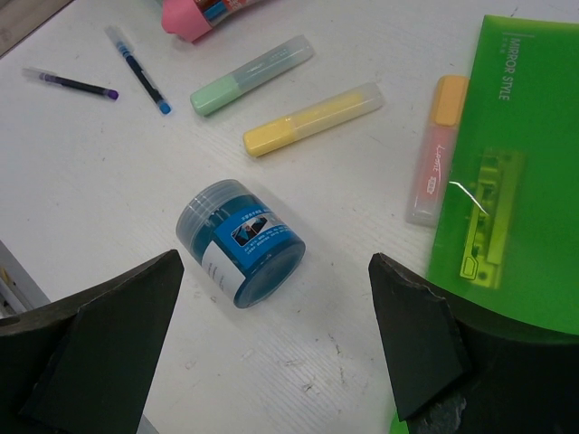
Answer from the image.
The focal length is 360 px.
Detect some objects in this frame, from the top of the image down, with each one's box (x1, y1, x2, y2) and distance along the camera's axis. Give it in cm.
- green plastic folder: [428, 16, 579, 335], 23.6 cm
- blue pen: [105, 26, 171, 115], 39.5 cm
- purple pen: [23, 68, 119, 100], 40.4 cm
- pink case with orange cap: [407, 75, 469, 227], 25.4 cm
- yellow tube: [243, 83, 384, 156], 28.4 cm
- blue plastic jar: [176, 180, 306, 308], 22.6 cm

